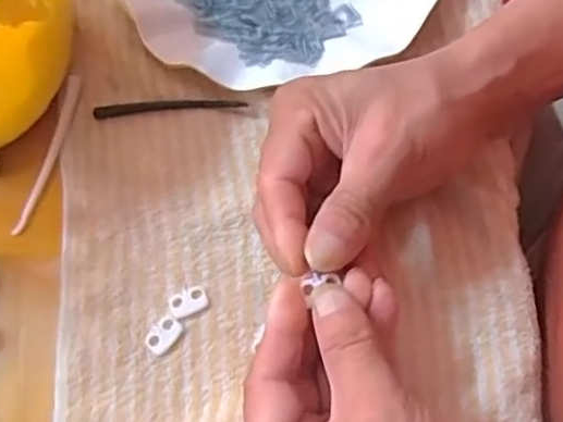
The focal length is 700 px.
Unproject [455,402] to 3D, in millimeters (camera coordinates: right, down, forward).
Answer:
(79, 88, 314)

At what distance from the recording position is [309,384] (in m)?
0.289

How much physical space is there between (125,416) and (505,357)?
180 millimetres

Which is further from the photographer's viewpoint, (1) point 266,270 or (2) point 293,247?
(1) point 266,270

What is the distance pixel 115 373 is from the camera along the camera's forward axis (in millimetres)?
335

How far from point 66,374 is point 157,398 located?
45 mm

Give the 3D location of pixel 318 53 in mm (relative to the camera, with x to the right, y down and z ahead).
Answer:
(21, -89, 392)

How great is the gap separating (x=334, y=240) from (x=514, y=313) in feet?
0.354

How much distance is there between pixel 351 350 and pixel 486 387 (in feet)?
0.315

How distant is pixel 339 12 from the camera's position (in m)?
0.406

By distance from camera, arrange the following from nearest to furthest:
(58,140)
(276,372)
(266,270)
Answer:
(276,372), (266,270), (58,140)

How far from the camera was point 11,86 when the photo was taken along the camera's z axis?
345 mm

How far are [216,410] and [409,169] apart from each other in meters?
0.142

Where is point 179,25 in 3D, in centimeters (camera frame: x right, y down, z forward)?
(-5.8, -10.5, 39.6)

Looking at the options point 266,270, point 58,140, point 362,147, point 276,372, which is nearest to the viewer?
point 276,372

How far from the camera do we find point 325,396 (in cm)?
28.8

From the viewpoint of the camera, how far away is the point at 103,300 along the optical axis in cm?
34.9

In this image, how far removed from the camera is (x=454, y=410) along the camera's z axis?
31.2 cm

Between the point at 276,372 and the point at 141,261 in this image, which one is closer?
the point at 276,372

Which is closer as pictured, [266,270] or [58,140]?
[266,270]

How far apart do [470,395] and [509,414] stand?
1.8 cm

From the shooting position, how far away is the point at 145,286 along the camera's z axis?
352 mm

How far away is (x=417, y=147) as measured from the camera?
0.996ft
